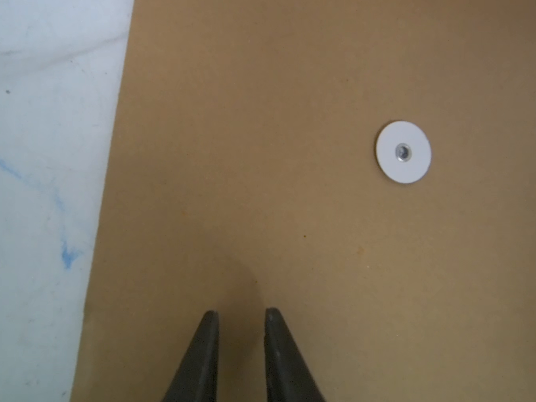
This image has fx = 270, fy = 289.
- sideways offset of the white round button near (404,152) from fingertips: right by 7.2 cm
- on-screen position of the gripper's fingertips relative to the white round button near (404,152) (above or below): below
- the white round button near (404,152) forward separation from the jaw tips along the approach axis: 4.1 cm
